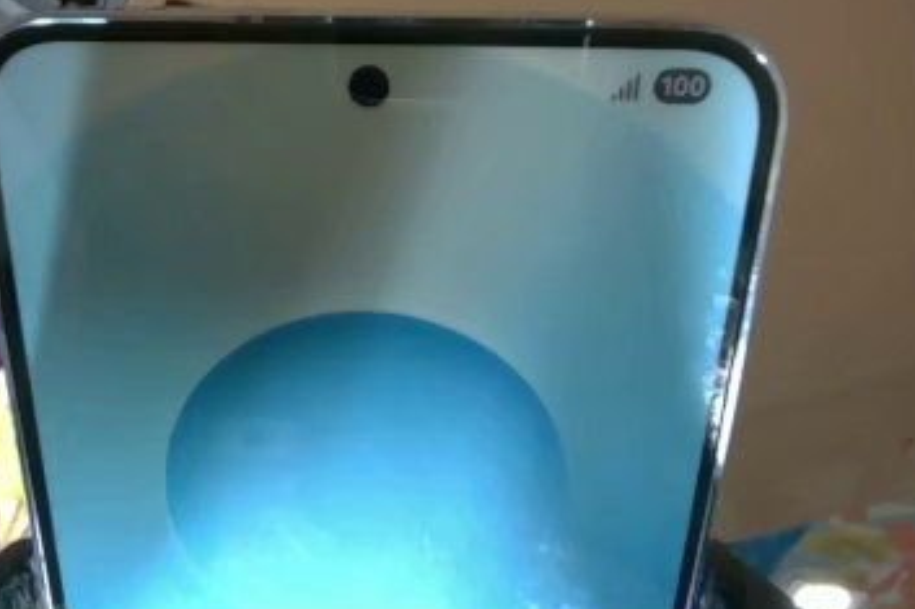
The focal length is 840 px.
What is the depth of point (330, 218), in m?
0.07
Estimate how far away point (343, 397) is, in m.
0.08
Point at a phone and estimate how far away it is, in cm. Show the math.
Location: (377, 239)
Edges: (11, 382), (737, 382)
Size in the image = 737 - 11 = 726 px
Real size ~ 6.9 cm
Distance from the camera = focal length * real size / size in the image = 840 * 6.9 / 726 = 8.0 cm
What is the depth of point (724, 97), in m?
0.07
